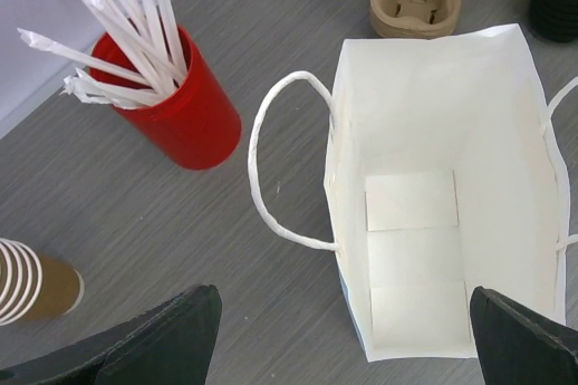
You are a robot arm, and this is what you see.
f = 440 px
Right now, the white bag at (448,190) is 16 in from the gripper tips.
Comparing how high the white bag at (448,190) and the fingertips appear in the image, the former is higher.
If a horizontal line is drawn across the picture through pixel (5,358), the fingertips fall above it.
